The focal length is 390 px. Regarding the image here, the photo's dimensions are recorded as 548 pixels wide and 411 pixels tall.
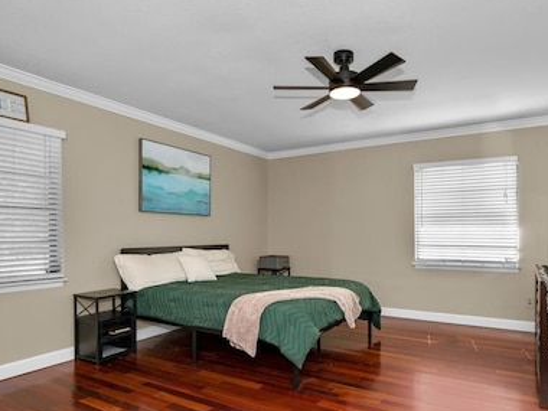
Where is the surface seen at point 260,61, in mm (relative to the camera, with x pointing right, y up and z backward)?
(-98, 1157, -3288)

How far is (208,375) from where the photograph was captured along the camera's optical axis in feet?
10.7

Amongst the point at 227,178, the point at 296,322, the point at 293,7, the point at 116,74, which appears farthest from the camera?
the point at 227,178

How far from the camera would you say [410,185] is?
5.33 meters

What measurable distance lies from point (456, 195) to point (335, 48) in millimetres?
2949

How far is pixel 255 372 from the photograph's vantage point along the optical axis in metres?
3.31

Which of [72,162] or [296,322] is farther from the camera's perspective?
[72,162]

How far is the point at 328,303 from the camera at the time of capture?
3426 millimetres

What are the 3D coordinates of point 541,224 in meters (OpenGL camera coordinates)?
(3.22, -0.23, -4.42)

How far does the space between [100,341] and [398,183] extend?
415 centimetres

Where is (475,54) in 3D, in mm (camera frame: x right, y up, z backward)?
(1581, 1170, -3038)

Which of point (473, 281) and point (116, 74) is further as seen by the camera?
point (473, 281)

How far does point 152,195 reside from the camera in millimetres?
4768

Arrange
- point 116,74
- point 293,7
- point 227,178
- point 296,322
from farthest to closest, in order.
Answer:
point 227,178
point 116,74
point 296,322
point 293,7

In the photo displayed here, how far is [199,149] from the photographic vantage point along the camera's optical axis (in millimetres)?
5475

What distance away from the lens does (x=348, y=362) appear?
3.46m

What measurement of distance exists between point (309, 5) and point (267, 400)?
8.80 feet

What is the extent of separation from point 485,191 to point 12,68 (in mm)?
5134

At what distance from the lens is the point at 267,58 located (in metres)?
3.23

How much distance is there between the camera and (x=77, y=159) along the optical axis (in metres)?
4.07

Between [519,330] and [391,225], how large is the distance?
2074 millimetres

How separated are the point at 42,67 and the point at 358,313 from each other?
3.57 metres

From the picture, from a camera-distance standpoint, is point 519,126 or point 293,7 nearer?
point 293,7
